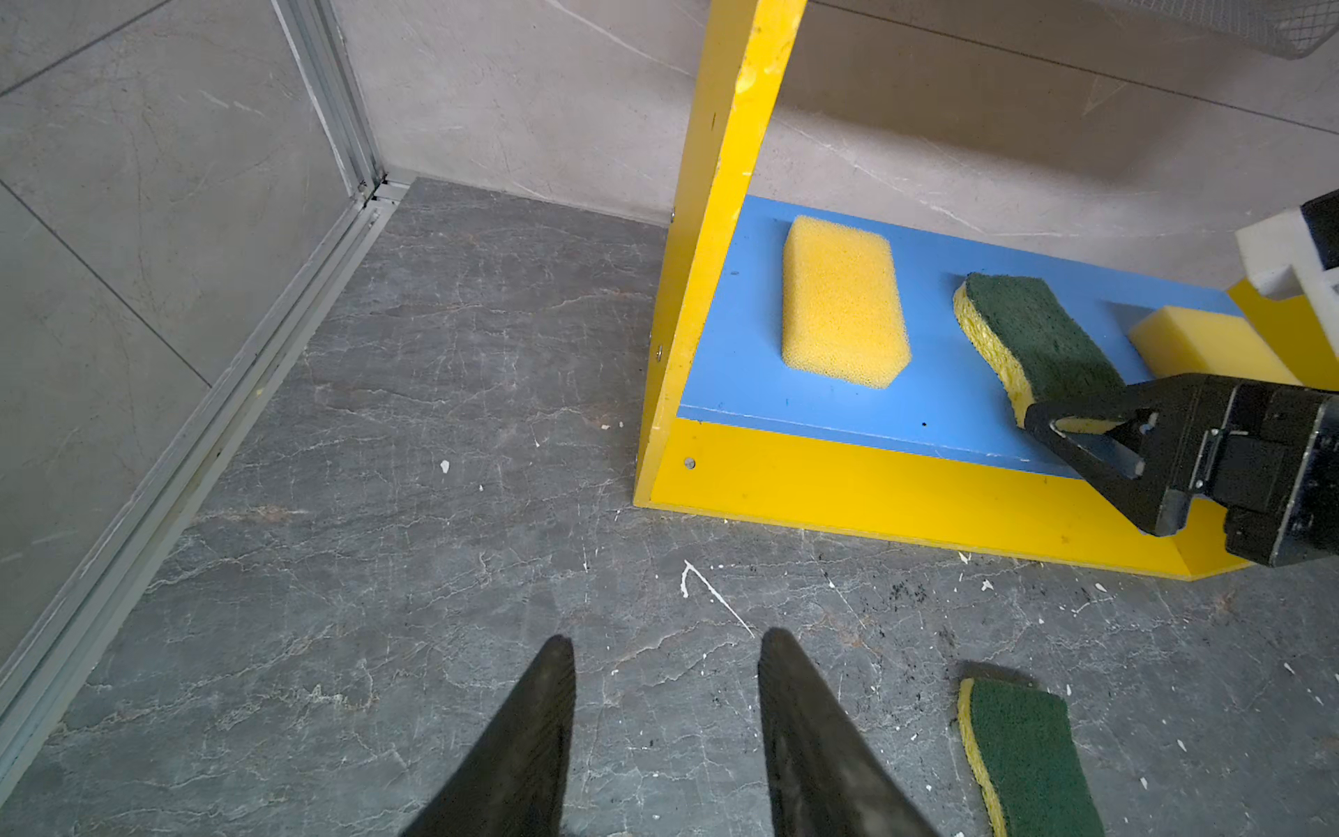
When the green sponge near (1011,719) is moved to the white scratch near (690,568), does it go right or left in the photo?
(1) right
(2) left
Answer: (2)
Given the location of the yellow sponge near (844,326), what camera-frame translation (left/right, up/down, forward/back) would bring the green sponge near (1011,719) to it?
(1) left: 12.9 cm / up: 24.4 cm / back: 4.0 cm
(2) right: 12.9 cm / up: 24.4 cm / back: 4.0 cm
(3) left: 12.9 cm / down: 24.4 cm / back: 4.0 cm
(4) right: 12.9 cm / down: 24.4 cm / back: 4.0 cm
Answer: (1)
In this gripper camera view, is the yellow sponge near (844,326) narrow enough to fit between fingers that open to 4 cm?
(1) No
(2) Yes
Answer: (1)
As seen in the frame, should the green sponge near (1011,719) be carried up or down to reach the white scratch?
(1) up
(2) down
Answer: (1)
